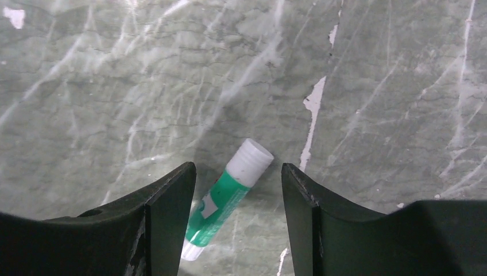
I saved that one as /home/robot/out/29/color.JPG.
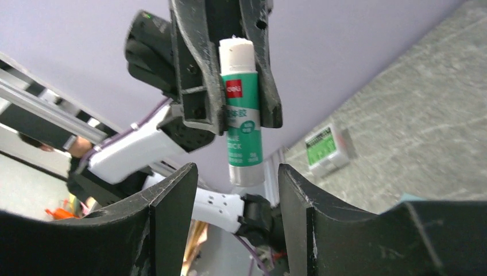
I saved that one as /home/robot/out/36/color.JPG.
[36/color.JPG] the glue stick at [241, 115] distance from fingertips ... 3.8 centimetres
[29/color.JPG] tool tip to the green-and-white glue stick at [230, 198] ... 1.9 centimetres
